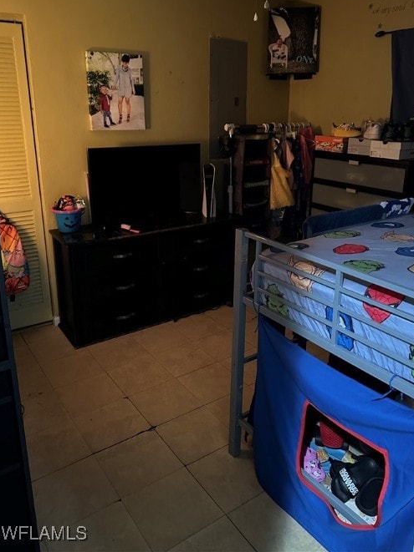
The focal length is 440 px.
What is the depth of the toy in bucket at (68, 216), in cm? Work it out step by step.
Opposite edges: (68, 194), (68, 233)
Physical size ≈ 27.3 cm
Size in pixels = 233 − 194 = 39 px
Distance from the camera = focal length × physical size / size in pixels = 440 × 27.3 / 39 = 308.0 cm
